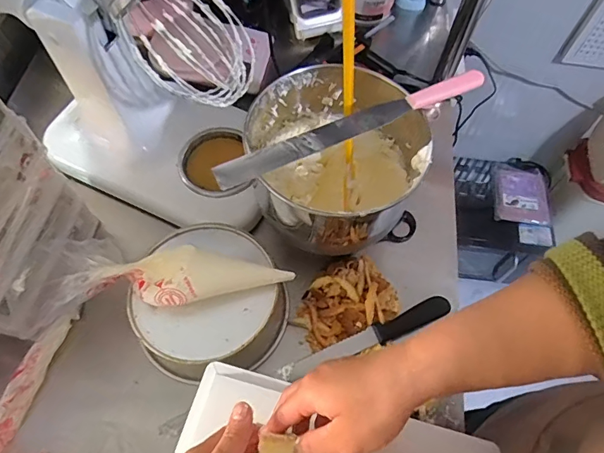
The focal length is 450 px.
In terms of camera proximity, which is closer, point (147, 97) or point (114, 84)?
point (114, 84)

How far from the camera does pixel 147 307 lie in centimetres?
55.5

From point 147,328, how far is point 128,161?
0.266 metres

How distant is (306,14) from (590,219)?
1.011 meters

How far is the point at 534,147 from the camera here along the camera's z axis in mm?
1331

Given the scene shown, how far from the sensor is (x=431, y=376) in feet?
1.004

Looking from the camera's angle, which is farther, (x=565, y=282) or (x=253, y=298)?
(x=253, y=298)

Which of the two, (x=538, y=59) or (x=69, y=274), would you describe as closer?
(x=69, y=274)

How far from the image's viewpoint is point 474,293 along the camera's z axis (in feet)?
4.613

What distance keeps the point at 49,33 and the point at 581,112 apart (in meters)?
1.203

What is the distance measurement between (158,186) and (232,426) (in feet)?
1.407

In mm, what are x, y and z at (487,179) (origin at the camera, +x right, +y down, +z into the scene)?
(556, -141, 1322)

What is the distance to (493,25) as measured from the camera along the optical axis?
3.280 ft

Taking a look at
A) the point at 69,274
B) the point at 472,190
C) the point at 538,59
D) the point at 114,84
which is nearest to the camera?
the point at 69,274

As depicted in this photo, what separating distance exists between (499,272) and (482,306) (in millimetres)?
1085

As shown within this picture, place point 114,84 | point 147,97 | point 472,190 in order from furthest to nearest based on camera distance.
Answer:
1. point 472,190
2. point 147,97
3. point 114,84

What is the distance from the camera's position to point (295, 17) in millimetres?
858

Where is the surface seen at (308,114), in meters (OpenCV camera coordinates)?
(0.009, -0.162, 0.646)

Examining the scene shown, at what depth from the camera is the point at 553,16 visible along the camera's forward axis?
36.48 inches

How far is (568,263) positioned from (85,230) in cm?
62.4

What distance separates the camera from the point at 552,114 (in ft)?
3.919

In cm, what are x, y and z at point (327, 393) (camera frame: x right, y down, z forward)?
(1.9, 12.3, 32.8)

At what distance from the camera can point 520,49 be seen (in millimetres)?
1024
